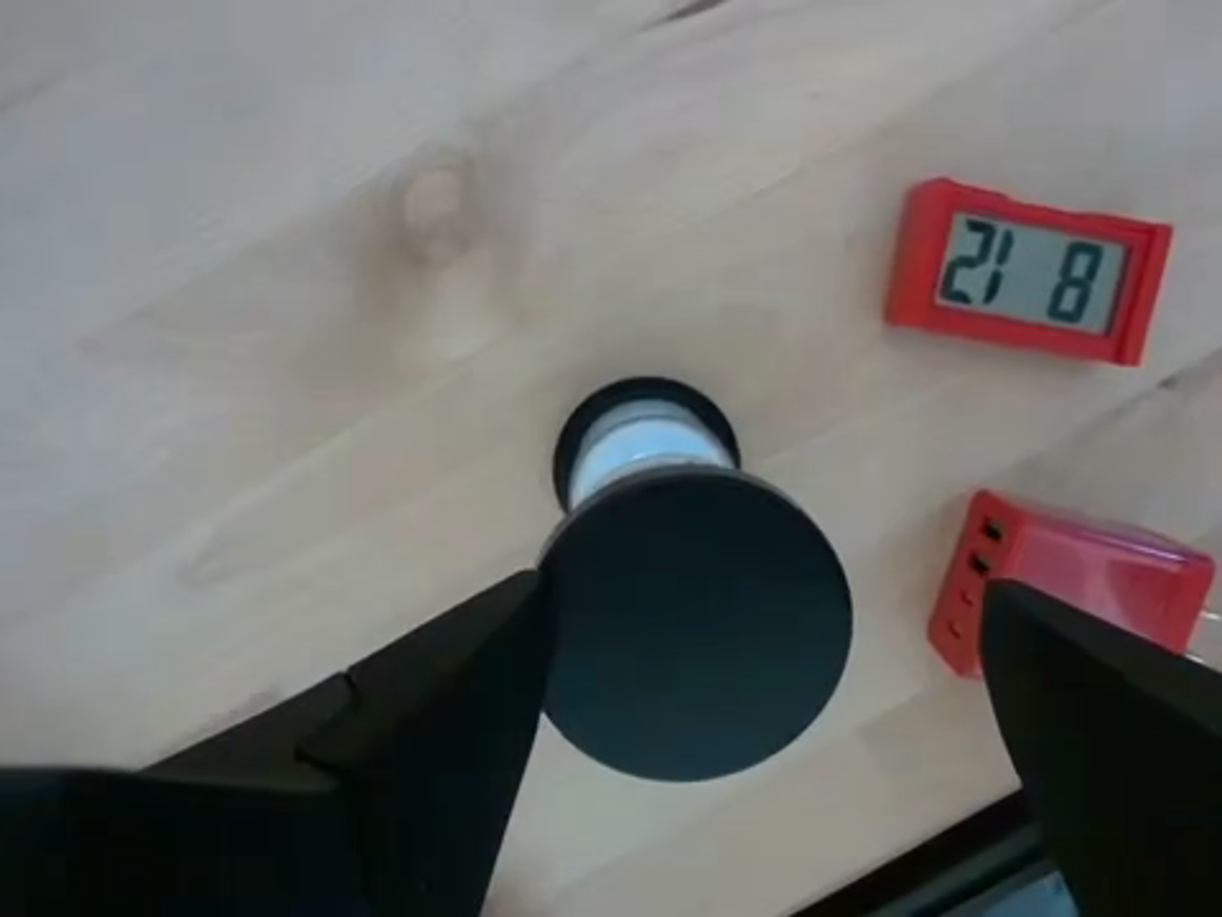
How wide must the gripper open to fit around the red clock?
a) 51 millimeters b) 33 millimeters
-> b
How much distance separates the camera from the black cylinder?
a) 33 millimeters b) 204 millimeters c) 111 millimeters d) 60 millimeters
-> c
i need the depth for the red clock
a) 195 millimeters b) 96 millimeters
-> a
